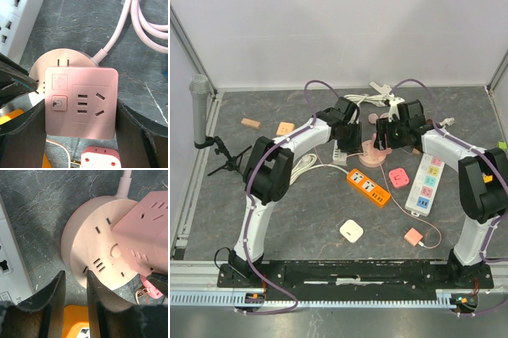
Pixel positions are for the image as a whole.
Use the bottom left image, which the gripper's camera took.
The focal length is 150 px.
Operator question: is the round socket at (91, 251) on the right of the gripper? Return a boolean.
true
